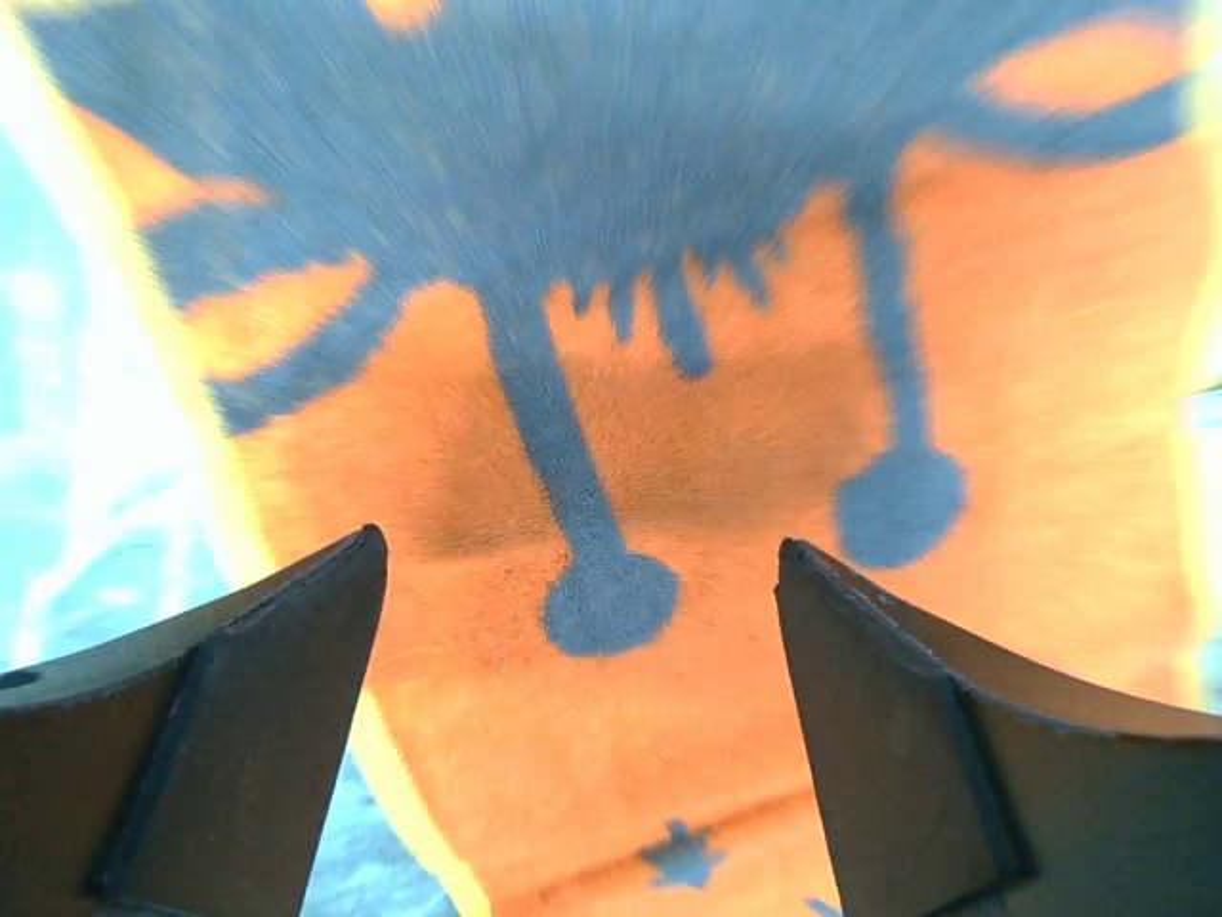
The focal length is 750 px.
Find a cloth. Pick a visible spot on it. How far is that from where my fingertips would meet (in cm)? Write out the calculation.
Where the fingertips would meet: at (578, 552), depth ≈ 14.9 cm
Cloth: at (604, 297), depth ≈ 17.5 cm
Ahead = object depth − fingertip depth = 17.5 − 14.9 = 2.6 cm
Right of the fingertips ≈ 0.5 cm
Down from the fingertips ≈ -5.6 cm
Straight-line distance = √(ahead² + right² + down²) = √(2.6² + 0.5² + (-5.6)²) = 6.2 cm
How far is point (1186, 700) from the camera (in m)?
0.26
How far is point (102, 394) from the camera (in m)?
0.17
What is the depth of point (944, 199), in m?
0.18
